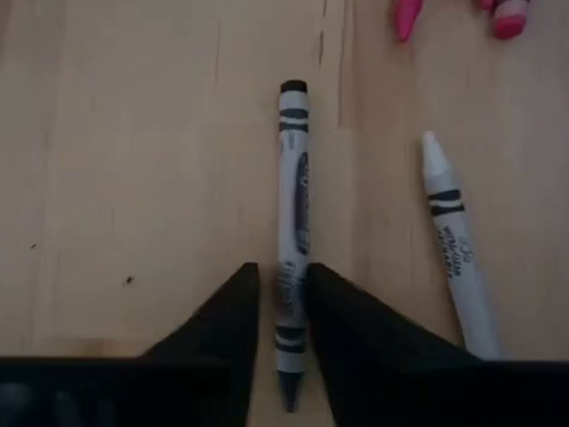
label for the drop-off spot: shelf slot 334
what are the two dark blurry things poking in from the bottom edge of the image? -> the gripper's fingers
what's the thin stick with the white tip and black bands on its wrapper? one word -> crayon
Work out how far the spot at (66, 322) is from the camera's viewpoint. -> approximately 9.8 cm
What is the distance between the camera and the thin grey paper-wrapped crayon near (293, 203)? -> approximately 10.1 cm
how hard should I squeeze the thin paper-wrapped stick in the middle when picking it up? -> lightly, it can snap
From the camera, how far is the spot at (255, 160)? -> approximately 10.5 cm
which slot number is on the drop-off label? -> slot 334
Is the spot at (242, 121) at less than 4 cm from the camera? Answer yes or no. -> no
